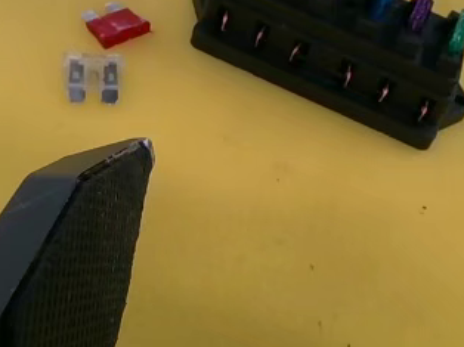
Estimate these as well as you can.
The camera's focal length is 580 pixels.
Prompt: gripper aperture needed for the red fuse at pixel x=118, y=25, in mm?
Response: about 17 mm

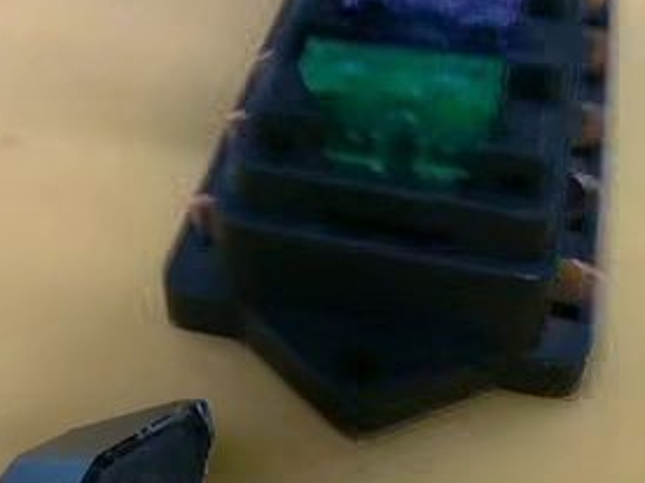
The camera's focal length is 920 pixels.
Prompt: gripper aperture needed for the green fuse at pixel x=414, y=106, in mm?
Response: about 19 mm

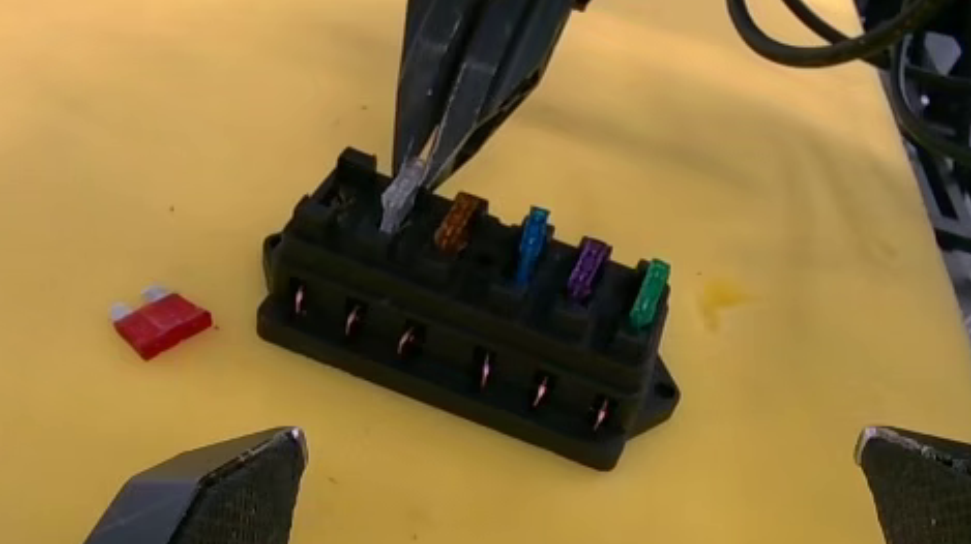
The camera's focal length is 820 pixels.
Prompt: gripper aperture needed for the red small fuse at pixel x=166, y=319, in mm?
Response: about 18 mm

